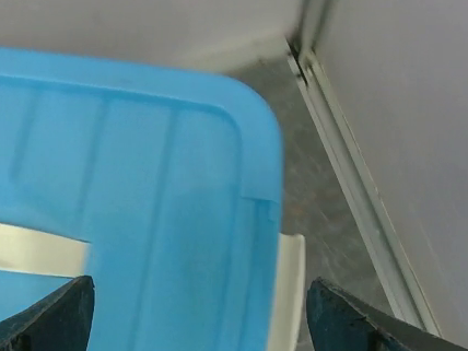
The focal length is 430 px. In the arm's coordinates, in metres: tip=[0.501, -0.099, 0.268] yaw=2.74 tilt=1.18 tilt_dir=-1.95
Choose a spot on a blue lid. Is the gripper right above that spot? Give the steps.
Blue lid: pixel (152, 164)
Spot straight below the gripper: (206, 312)
Offset right in the image ≈ -0.028 m
Offset up in the image ≈ 0.082 m
Image right, in the arm's axes = (cos(yaw), sin(yaw)) = (cos(2.74), sin(2.74)) = (-0.920, 0.391)
Image up, in the arm's axes = (-sin(yaw), cos(yaw)) = (-0.391, -0.920)
Move = offset right × image right + offset up × image up = -0.028 × (-0.920, 0.391) + 0.082 × (-0.391, -0.920) = (-0.006, -0.086) m
Goal = tip + move = (0.501, -0.099) + (-0.006, -0.086) = (0.495, -0.185) m
Length of the move = √((-0.006)² + (-0.086)²) = 0.086 m
Lined up (within 0.02 m)? 0.086 ≥ 0.02, so no
